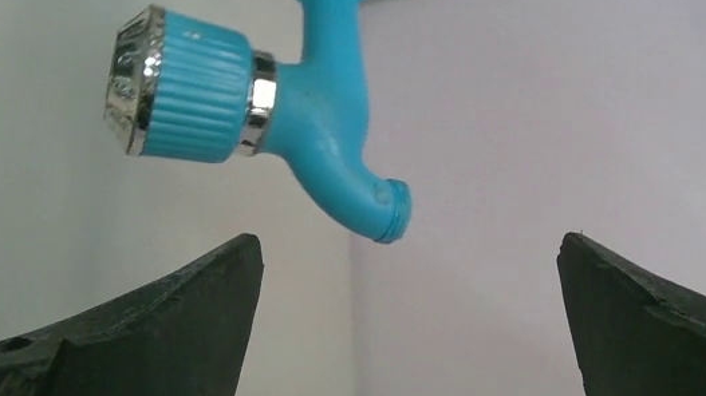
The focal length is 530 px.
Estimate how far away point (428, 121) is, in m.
0.882
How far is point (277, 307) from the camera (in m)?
0.583
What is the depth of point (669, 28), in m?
0.808
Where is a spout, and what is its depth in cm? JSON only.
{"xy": [385, 209], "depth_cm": 15.3}
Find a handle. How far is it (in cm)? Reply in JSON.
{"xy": [184, 84], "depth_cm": 12.9}
